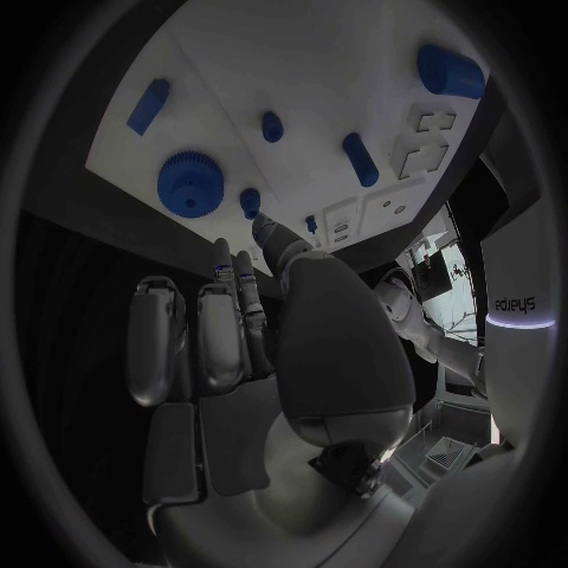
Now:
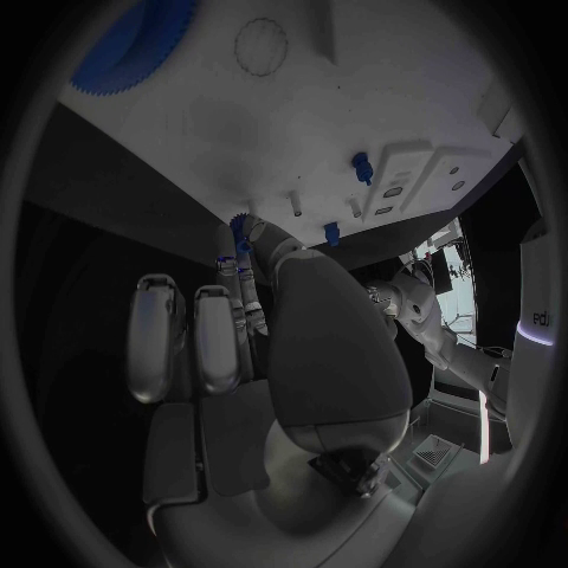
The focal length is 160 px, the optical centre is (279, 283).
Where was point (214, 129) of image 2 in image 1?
[231, 222]
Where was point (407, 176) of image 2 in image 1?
[348, 218]
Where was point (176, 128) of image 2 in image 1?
[213, 223]
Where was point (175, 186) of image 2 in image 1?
[210, 243]
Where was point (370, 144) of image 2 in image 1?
[314, 210]
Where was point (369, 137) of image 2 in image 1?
[311, 208]
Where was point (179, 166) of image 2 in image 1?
[213, 235]
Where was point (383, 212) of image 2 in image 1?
[343, 239]
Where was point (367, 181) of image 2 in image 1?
[314, 231]
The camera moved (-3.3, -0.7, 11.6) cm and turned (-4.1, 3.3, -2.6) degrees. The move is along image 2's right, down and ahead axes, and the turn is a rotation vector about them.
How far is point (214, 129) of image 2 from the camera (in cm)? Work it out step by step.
Match in image 1: (231, 222)
Lens distortion: too large to triangulate
Depth ~ 7.5 cm
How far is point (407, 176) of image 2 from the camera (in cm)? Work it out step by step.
Match in image 1: (348, 218)
Lens distortion: too large to triangulate
Depth ~ 12.3 cm
